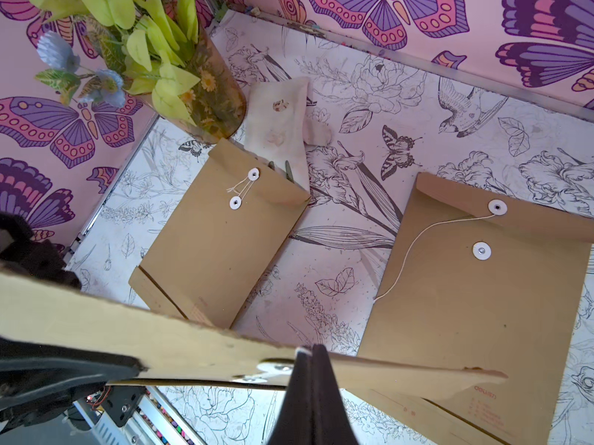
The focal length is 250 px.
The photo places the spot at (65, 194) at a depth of 60.1 cm.
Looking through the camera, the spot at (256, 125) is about 51.2 cm away.
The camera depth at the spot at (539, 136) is 36.1 cm.
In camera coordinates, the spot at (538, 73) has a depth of 36.6 cm.
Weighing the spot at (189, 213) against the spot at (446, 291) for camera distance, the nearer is the spot at (446, 291).
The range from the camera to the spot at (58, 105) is 51.8 cm.
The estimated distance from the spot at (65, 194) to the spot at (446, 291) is 79.9 cm.
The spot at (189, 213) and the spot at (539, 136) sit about 61.3 cm from each other.
